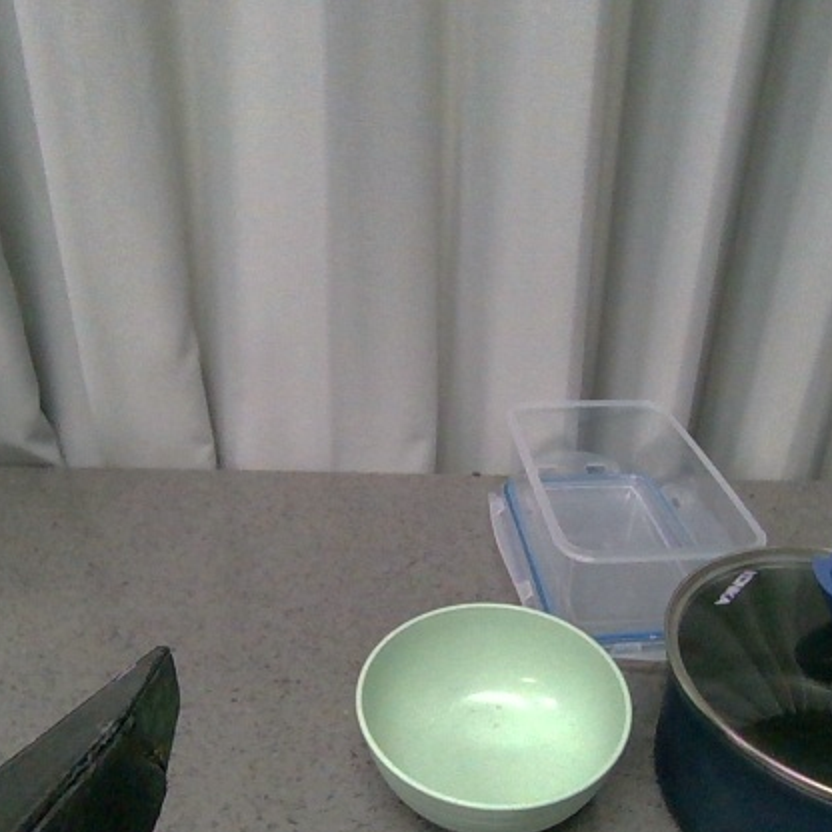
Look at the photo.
How far would my fingertips travel in a straight line to get to the pot at (755, 777)? No need to be exact.
28 cm
